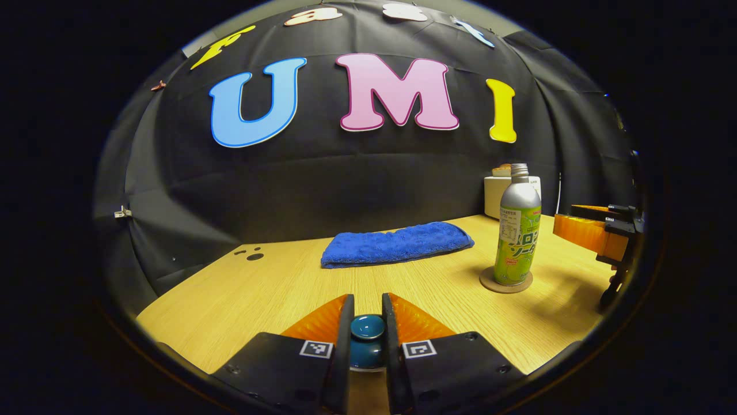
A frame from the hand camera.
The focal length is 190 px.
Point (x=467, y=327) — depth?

14.8 centimetres.

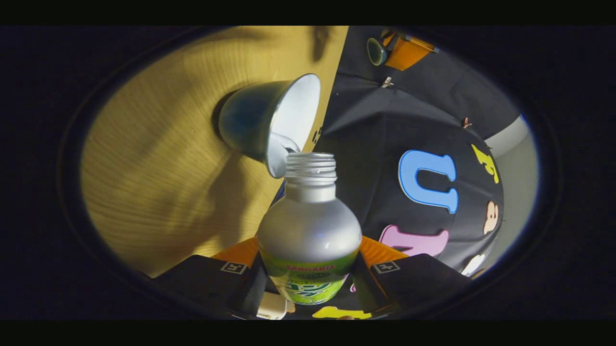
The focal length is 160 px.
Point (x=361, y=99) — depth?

48.1 centimetres.

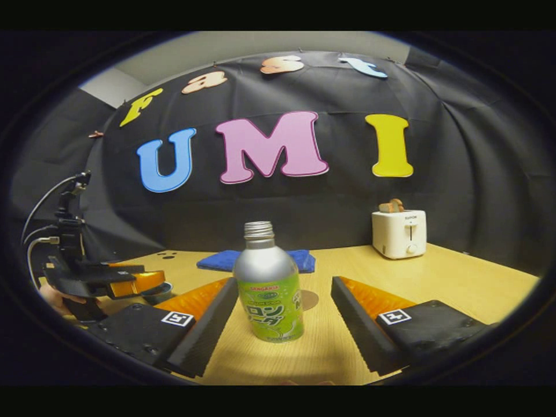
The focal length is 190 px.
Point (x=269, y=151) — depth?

60.4 centimetres.

